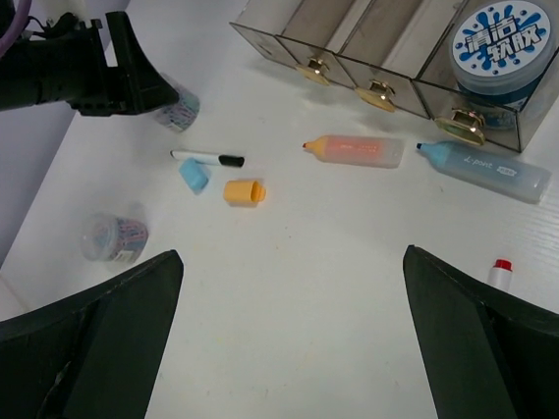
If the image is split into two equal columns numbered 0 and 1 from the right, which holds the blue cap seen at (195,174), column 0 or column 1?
Column 1.

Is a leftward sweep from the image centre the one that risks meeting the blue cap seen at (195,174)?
Yes.

